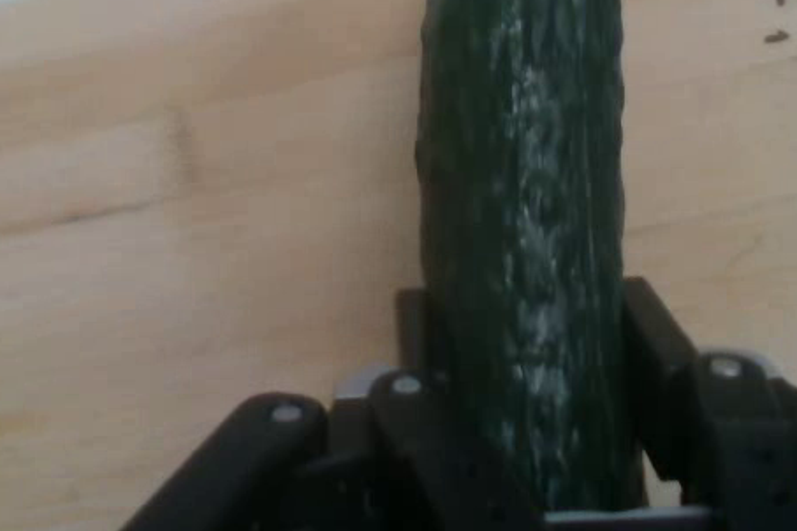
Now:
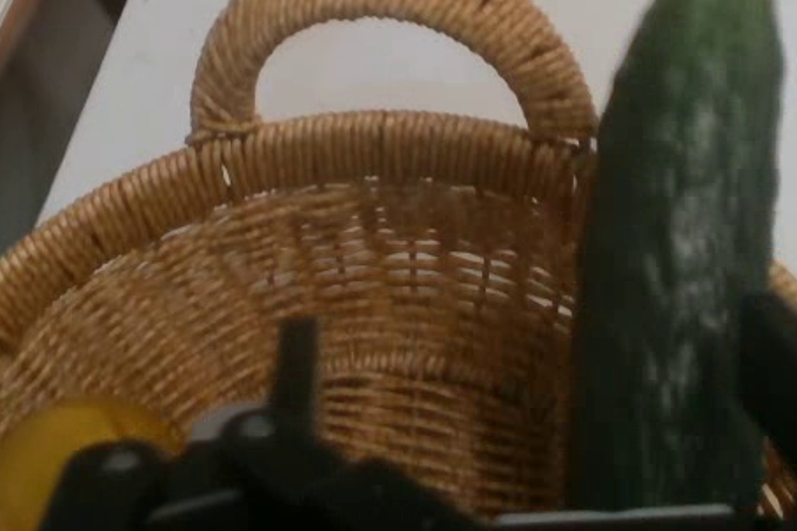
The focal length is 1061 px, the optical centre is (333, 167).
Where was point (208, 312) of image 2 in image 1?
out of view
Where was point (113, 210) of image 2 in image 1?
out of view
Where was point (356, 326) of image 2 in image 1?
out of view
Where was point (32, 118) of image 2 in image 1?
out of view
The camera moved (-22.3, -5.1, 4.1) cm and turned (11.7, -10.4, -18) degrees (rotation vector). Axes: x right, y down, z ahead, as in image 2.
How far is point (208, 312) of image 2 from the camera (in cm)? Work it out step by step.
Same point in image 1: out of view, so can't triangulate
Estimated depth ≈ 32.4 cm
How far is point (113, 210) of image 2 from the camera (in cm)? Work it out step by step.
Same point in image 1: out of view, so can't triangulate
Estimated depth ≈ 31.3 cm
